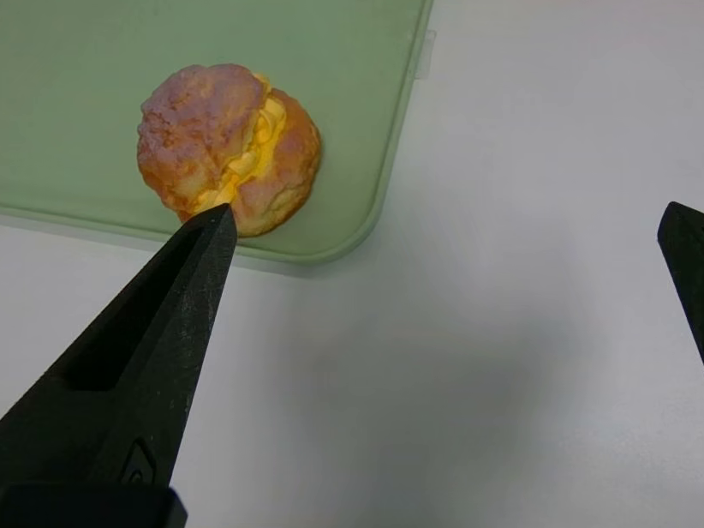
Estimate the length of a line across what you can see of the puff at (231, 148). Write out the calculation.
Real size ≈ 7.5 cm
Endpoints: (140, 123), (316, 172)
Size in pixels = √((316 − 140)² + (172 − 123)²) = 183 px
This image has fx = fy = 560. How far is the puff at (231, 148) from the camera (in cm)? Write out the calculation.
Distance = focal length × real size / size in pixels = 560 × 7.5 / 183 = 23.0 cm
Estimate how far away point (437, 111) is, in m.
0.27
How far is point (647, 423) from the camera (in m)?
0.21
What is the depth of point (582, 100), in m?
0.26
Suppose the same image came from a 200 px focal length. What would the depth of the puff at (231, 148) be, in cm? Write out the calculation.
Distance = focal length × real size / size in pixels = 200 × 7.5 / 183 = 8.2 cm
